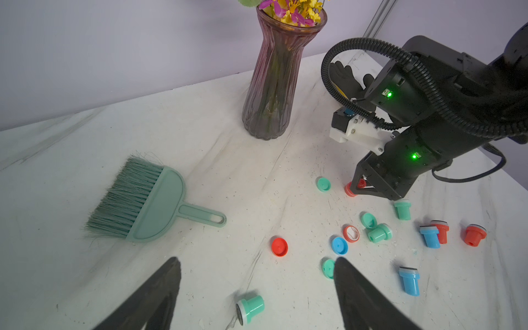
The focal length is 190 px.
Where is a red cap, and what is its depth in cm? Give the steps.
Location: (475, 233)
Edge pixels: (474, 246), (477, 225)
Apparent size = sqrt((477 - 474)^2 + (246 - 225)^2) = 21 px
Physical size: about 3.8 cm
Distance = focal length * physical size / apparent size = 190 * 3.8 / 21 = 34.4 cm
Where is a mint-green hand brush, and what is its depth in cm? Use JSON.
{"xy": [138, 210], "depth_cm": 28.9}
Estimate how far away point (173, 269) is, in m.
0.087
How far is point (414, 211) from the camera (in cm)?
37.6
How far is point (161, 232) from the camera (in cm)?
28.2
